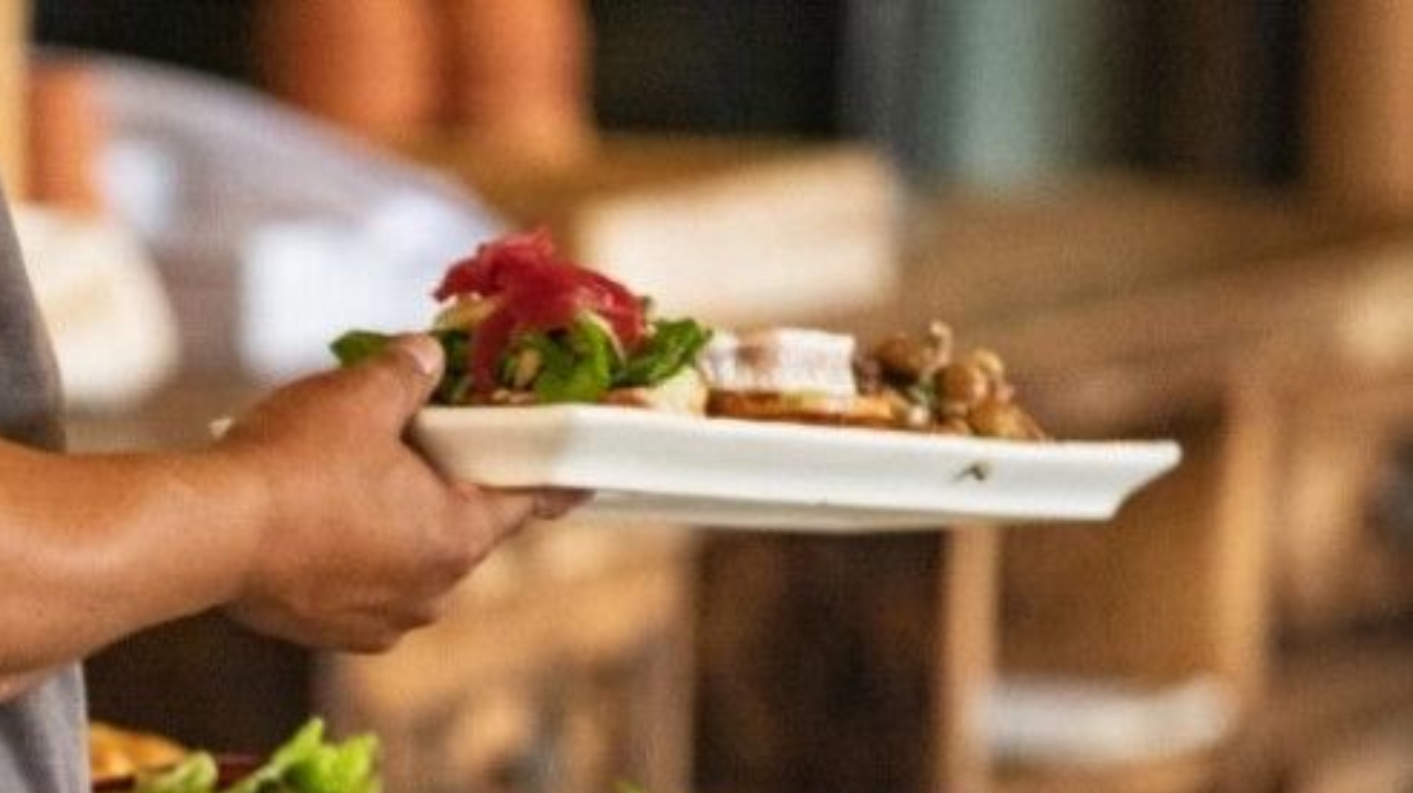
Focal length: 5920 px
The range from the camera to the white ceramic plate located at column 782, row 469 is 2.019 meters.
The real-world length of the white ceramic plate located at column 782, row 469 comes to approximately 0.257 meters.
